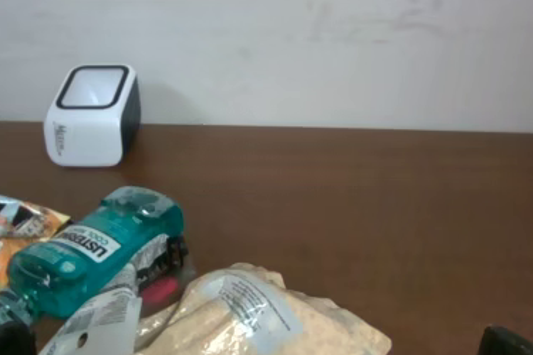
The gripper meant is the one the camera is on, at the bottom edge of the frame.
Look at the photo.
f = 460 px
Query: Is the gripper going to be short of the teal mouthwash bottle even after moving 10 centimetres in the direction it points? (Y/N)
Result: Y
Query: How far left/right must the TCP travel to sit in line with the teal mouthwash bottle? Report lengths in centimetres. Round it. Say it as you would aloud.
Result: Left by thirteen centimetres
